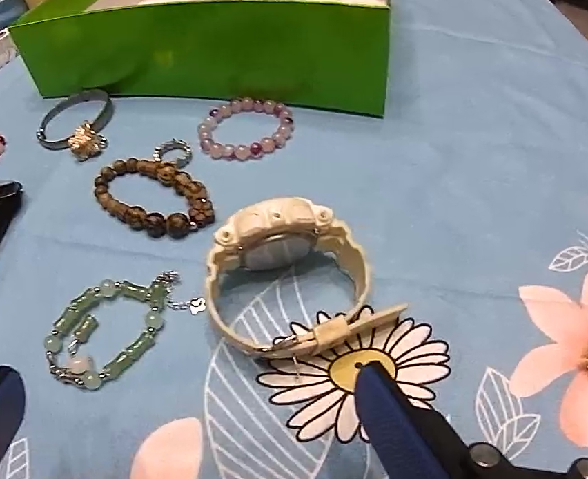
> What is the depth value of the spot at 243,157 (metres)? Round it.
about 0.23 m
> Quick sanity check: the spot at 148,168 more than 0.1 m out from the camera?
yep
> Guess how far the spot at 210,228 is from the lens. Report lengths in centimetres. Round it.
about 21 cm
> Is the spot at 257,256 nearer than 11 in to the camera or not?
yep
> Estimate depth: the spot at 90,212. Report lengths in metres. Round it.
about 0.21 m
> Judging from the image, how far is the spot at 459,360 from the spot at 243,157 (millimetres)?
about 153 mm
